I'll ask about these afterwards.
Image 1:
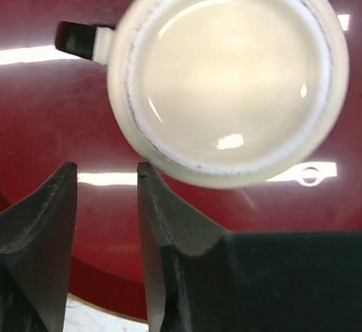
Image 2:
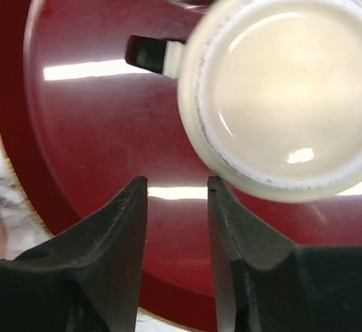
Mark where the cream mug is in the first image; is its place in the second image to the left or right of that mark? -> right
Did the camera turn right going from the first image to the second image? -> no
